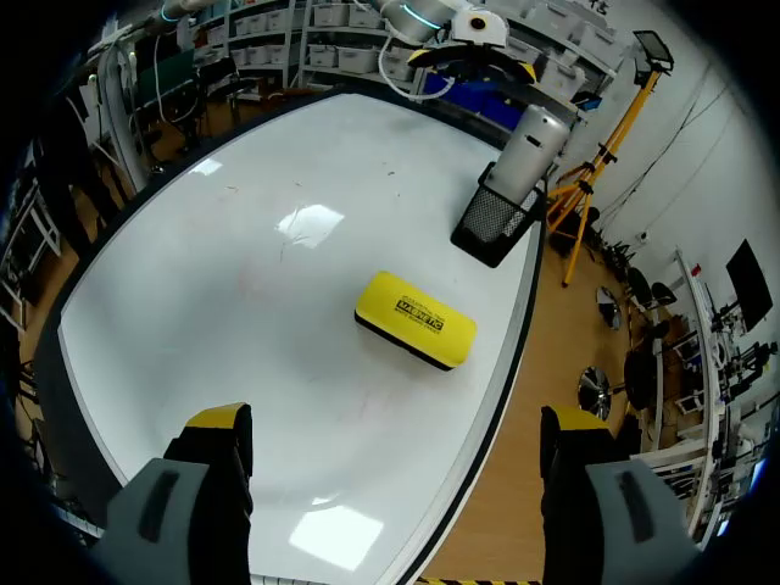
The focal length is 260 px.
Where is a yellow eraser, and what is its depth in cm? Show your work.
Location: (394, 307)
Endpoints: (363, 291), (469, 351)
Span in pixels = √((469 − 363)² + (351 − 291)²) = 122 px
Physical span ≈ 10.9 cm
Distance = focal length × physical span ÷ span in pixels = 260 × 10.9 ÷ 122 = 23.2 cm
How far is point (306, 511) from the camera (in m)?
0.148
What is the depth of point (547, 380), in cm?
112.9
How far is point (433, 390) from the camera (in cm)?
22.5
